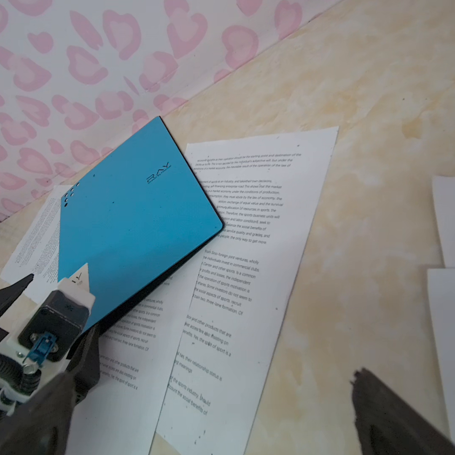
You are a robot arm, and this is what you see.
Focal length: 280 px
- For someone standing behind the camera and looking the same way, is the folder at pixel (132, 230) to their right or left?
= left
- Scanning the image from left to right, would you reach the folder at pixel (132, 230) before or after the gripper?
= before
